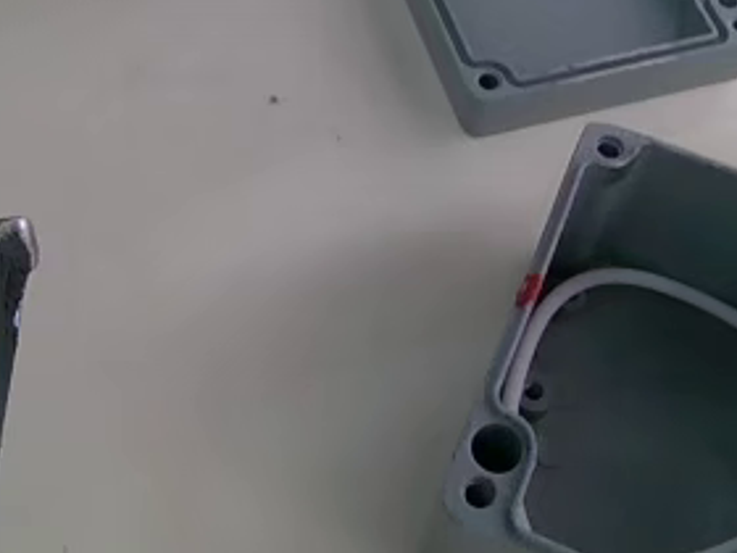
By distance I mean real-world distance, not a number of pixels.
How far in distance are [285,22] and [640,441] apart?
13.1 centimetres

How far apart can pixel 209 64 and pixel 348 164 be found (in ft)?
0.147

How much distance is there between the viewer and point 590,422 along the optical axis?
195 millimetres

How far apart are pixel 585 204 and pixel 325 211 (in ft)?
0.198

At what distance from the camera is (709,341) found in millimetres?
202

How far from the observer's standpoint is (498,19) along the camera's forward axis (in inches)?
9.60

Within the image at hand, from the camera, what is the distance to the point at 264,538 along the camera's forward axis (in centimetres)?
19.0

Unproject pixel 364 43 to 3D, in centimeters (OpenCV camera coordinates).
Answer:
(-0.1, -5.8, 25.1)

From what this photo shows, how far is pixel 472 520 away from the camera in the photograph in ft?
0.509

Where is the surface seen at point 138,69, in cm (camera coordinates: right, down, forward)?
(-5.6, -5.0, 24.4)

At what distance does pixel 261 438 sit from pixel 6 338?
0.106 meters

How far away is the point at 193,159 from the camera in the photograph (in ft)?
0.762

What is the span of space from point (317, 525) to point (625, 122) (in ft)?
0.384

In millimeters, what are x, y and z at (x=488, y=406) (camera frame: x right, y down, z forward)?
(19, 20, 164)

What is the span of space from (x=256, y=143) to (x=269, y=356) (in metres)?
0.054

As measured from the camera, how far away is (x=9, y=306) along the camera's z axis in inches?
3.88

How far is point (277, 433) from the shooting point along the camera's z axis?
0.200m

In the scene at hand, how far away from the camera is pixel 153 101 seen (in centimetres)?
24.0
